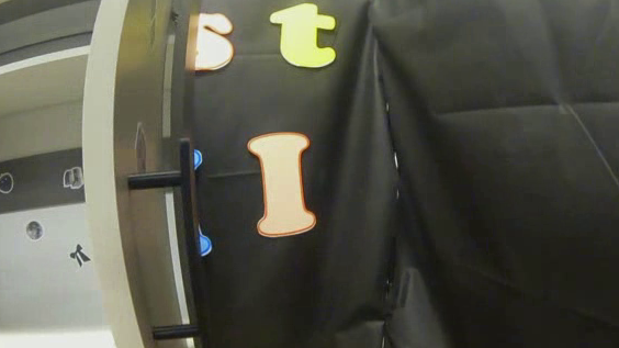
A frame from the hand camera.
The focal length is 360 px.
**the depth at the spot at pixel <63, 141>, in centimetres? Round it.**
50 centimetres.

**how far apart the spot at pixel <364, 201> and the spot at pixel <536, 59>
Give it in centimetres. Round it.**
64 centimetres.

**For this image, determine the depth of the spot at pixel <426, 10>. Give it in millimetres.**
809 millimetres.

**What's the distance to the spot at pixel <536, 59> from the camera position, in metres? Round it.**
0.52 metres.

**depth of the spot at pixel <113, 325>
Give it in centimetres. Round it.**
13 centimetres.

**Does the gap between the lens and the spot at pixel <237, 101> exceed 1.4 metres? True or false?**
False.

